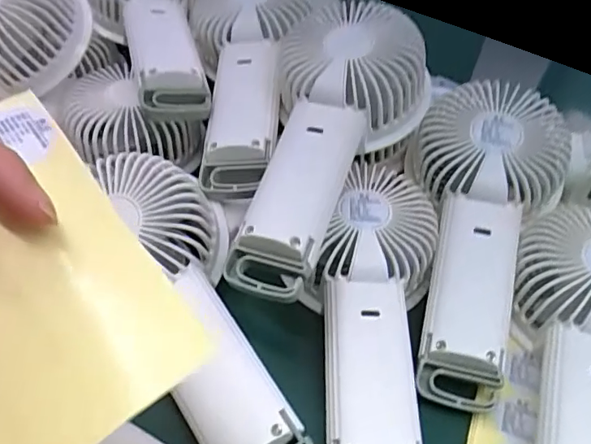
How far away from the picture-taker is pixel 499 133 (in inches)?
11.27

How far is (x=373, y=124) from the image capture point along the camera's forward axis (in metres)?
0.286

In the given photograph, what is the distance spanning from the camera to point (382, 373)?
23.7 centimetres

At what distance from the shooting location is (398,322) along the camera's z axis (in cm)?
25.3

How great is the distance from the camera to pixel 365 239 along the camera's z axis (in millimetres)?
270

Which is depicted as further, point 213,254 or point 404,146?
point 404,146

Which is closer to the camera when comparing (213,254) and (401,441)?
(401,441)

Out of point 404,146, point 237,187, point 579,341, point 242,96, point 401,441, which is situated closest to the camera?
point 401,441

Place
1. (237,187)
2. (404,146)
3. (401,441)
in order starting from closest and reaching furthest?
(401,441) < (237,187) < (404,146)

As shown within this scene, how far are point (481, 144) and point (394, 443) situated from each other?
0.514 ft

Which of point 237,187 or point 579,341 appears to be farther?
point 237,187

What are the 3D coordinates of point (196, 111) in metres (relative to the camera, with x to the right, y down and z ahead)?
(-0.055, -0.060, 0.296)

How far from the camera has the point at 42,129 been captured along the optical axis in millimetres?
176

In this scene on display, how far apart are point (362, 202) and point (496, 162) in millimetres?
72

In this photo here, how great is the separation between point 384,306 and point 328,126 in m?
0.092

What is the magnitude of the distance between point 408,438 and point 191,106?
20.0 cm

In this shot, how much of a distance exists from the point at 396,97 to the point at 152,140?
0.497ft

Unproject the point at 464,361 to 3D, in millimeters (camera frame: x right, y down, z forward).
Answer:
(78, 64, 250)

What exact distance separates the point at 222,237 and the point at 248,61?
10.5 cm

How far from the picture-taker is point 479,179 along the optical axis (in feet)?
0.912

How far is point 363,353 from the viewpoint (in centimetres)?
24.4

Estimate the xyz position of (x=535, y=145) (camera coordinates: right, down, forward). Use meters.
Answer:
(0.125, -0.040, 0.282)

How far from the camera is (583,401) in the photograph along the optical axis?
23.2 cm
